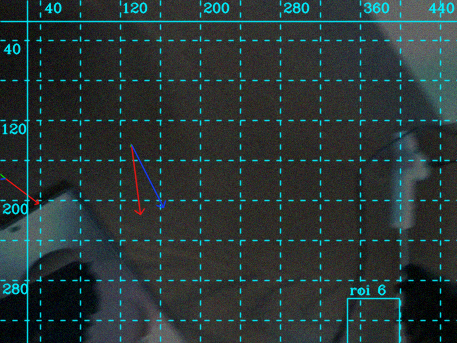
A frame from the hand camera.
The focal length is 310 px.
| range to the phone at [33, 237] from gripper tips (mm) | 166 |
